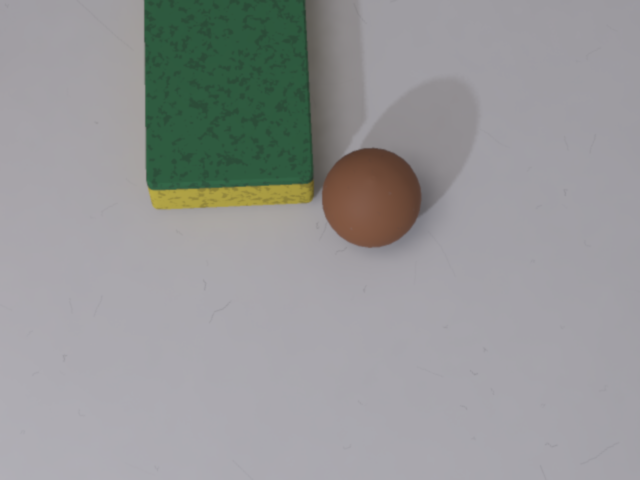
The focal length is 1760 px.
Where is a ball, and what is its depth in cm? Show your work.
Position in the image: (371, 197)
Endpoints: (336, 162), (406, 232)
Apparent size = sqrt((406 - 336)^2 + (232 - 162)^2) = 99 px
True size: about 3.9 cm
Depth = focal length * true size / apparent size = 1760 * 3.9 / 99 = 69.3 cm
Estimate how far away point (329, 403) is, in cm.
69.2
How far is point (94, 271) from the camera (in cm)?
71.2
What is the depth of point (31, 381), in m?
0.695
